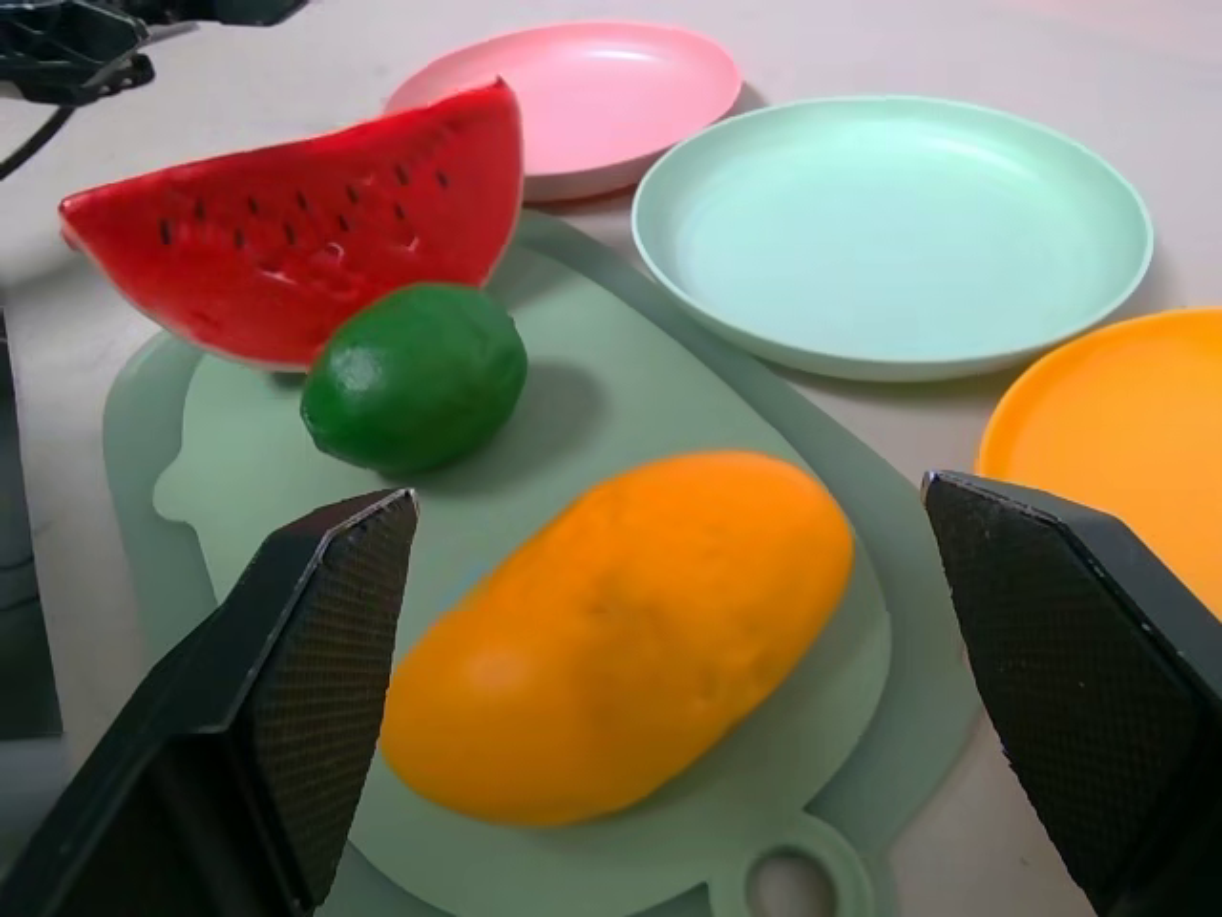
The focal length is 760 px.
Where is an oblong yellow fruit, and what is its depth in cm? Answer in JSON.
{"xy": [669, 600], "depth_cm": 15.0}
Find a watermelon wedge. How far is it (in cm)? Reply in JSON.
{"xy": [252, 249], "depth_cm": 24.9}
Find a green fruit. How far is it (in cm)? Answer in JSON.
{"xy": [417, 381], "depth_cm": 21.5}
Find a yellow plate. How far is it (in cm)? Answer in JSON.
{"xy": [1110, 425], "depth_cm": 22.3}
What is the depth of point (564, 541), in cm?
16.5
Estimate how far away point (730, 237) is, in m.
0.319
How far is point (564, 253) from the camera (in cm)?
32.5
